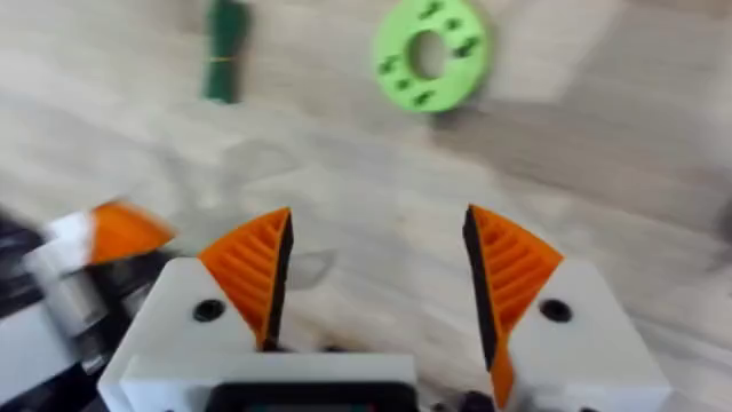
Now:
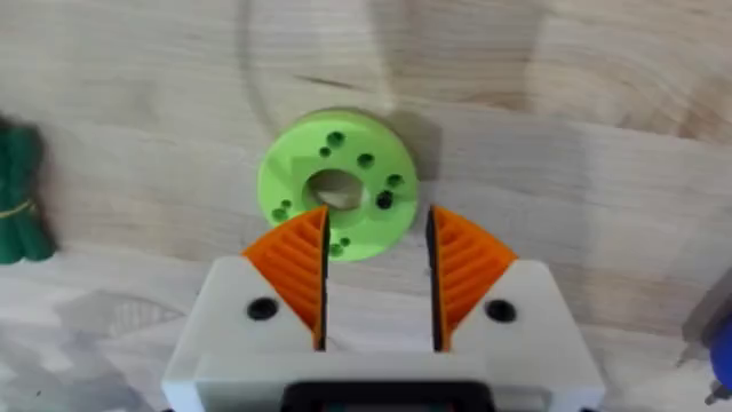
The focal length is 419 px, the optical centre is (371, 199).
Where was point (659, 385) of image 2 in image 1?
[693, 293]
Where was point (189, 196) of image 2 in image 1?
[324, 62]
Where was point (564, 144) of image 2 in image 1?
[605, 27]
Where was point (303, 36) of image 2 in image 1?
out of view
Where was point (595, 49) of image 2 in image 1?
out of view
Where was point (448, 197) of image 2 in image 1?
[509, 72]
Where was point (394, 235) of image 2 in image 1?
[460, 90]
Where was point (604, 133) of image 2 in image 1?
[640, 17]
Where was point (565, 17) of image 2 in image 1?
out of view
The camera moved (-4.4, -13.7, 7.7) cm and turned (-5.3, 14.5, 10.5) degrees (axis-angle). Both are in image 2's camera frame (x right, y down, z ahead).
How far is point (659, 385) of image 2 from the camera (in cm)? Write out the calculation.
Same point in image 1: (693, 293)
Lens distortion: small
Without the rotation = (693, 293) rotated by (5.3, -14.5, -10.5) degrees = (554, 201)
Disparity in y = 201 - 385 = -184 px
Pixels from centre = 201 - 199 = 2 px
Depth = (focal length × move down - pixels from centre × move ahead) / disparity = (419 × (-13.7) - 2 × 7.7) / (-184) = (-5740.3 - 15.4) / (-184) = -5755.7 / (-184) = 31.3 cm
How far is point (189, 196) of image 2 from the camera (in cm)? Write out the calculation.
Same point in image 1: (324, 62)
Lens distortion: small
Without the rotation = (324, 62) rotated by (5.3, -14.5, -10.5) degrees = (176, 28)
Disparity in y = 28 - 196 = -168 px
Pixels from centre = 28 - 199 = -171 px
Depth = (focal length × move down - pixels from centre × move ahead) / disparity = (419 × (-13.7) - (-171) × 7.7) / (-168) = (-5740.3 - (-1316.7)) / (-168) = -4423.6 / (-168) = 26.3 cm
